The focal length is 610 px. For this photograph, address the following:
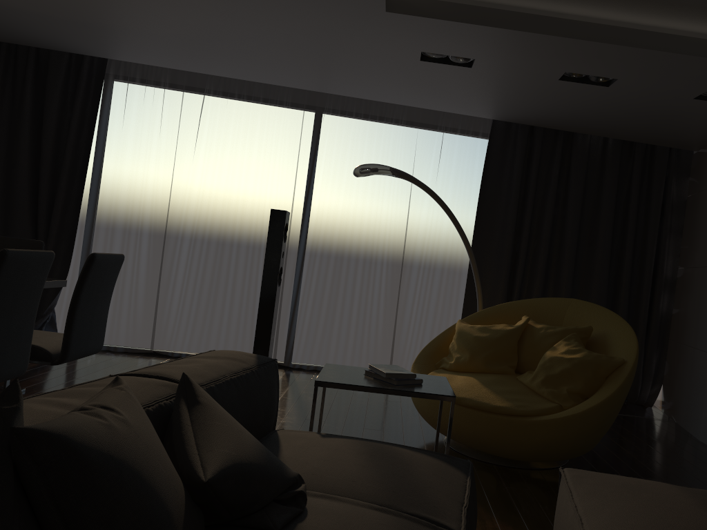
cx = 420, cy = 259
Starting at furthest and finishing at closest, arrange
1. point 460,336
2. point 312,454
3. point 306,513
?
point 460,336 → point 312,454 → point 306,513

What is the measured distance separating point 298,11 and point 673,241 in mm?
4134

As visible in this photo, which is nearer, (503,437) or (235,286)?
(503,437)

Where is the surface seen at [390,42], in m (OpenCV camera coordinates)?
(-0.19, -1.39, 3.89)

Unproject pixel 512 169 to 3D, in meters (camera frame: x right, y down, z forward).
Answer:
(0.86, -0.83, 5.63)

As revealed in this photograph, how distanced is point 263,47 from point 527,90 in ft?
6.37

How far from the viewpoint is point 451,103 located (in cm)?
511

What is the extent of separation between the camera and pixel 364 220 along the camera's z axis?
18.9 ft

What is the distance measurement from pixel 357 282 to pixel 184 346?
66.1 inches

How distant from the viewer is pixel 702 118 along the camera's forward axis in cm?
468

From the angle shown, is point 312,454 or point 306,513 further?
point 312,454

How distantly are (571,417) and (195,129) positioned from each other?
4.24 m

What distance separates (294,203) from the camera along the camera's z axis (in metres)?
5.70

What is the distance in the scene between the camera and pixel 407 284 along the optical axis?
232 inches

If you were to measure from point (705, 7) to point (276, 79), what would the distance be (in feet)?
10.6

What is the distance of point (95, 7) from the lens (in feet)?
12.8

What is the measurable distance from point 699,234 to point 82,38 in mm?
5301

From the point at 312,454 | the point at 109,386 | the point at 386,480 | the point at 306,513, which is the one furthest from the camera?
the point at 312,454

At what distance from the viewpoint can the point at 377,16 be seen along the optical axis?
3505 millimetres

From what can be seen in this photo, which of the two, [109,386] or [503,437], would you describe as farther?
[503,437]

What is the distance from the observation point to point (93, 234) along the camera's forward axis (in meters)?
5.46

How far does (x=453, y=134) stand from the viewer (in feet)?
19.5

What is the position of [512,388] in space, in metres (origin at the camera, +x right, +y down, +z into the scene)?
(0.55, 0.78, 3.63)
